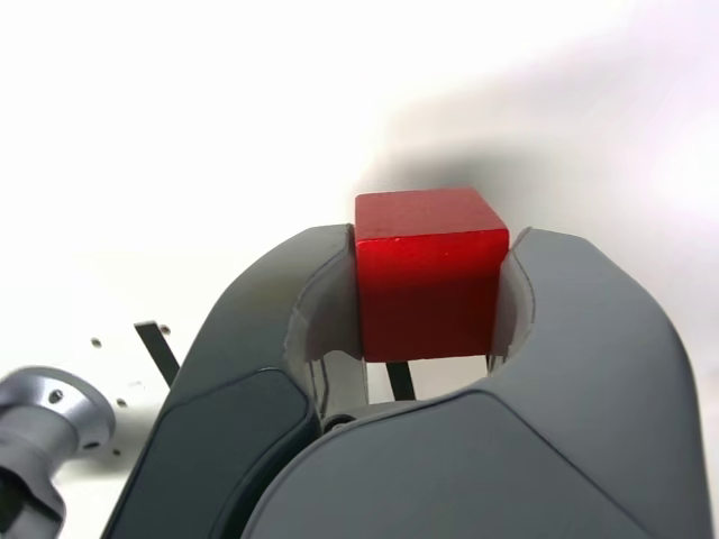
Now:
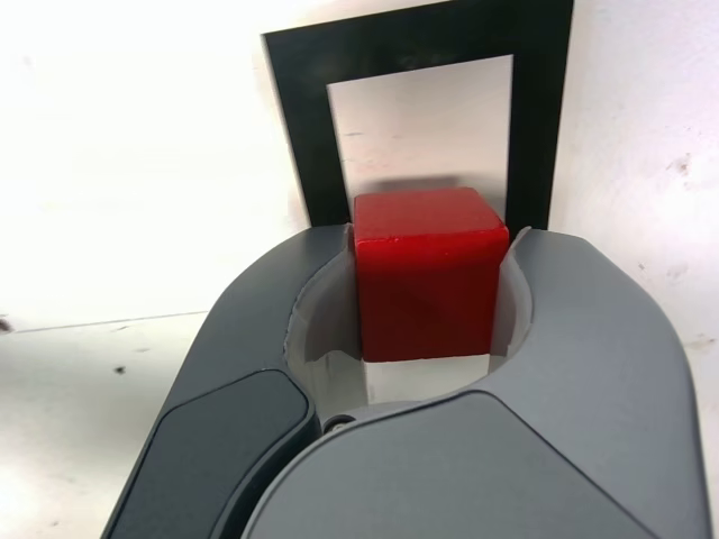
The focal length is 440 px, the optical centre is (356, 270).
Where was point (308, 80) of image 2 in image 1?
hidden
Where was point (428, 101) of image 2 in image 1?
hidden
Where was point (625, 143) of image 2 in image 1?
hidden
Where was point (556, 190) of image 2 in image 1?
hidden
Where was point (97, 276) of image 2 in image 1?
hidden
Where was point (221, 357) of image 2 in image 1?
on the gripper
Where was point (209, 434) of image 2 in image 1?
on the gripper
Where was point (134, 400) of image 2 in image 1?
hidden
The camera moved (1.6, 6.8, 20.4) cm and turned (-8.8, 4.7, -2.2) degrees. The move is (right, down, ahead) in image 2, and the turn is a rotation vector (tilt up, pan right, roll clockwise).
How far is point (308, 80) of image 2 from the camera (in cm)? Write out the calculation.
Match in image 1: hidden, so can't triangulate
Estimated depth ~ 14.7 cm
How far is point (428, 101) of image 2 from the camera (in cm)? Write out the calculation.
Match in image 1: hidden, so can't triangulate
Estimated depth ~ 15.1 cm
